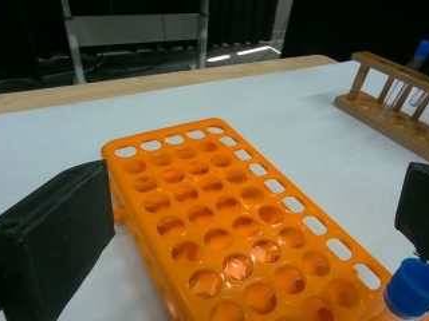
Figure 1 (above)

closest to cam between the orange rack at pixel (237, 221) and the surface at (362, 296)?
the surface at (362, 296)

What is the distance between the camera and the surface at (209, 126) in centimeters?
approx. 29.4 cm

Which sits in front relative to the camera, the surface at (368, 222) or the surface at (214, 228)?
the surface at (214, 228)

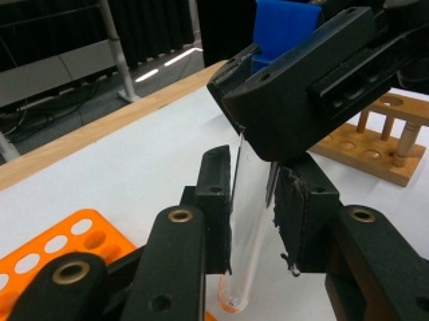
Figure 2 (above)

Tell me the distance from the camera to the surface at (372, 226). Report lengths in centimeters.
approx. 6.4 cm

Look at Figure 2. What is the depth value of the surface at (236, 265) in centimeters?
approx. 9.5 cm

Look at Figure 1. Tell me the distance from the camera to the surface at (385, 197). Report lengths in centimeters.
approx. 30.5 cm

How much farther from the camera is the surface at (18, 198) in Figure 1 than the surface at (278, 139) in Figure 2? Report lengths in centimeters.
18.6 cm

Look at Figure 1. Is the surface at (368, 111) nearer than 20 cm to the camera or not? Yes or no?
no

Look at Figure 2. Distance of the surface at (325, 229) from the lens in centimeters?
approx. 7.3 cm

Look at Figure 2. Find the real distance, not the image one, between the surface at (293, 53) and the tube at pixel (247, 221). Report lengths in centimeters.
approx. 4.9 cm

